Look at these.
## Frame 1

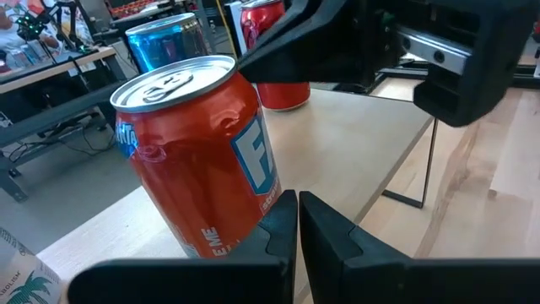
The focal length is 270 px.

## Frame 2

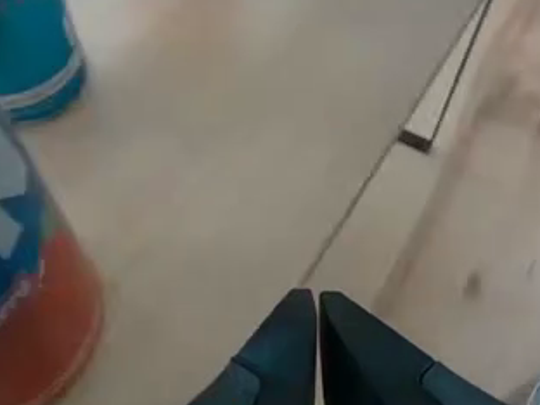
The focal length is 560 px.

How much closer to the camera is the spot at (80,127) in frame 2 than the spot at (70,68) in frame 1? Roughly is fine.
1.9 m
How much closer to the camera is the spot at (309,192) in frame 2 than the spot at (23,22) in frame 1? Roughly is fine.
1.9 m
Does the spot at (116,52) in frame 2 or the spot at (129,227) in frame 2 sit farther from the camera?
The spot at (116,52) in frame 2
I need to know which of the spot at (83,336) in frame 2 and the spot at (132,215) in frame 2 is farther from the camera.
The spot at (132,215) in frame 2
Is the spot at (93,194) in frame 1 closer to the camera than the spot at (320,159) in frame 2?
Nope
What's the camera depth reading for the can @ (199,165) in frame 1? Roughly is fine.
0.1 m
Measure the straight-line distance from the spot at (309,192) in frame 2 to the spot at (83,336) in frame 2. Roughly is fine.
0.1 m
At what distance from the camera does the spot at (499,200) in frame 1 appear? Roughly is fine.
0.3 m
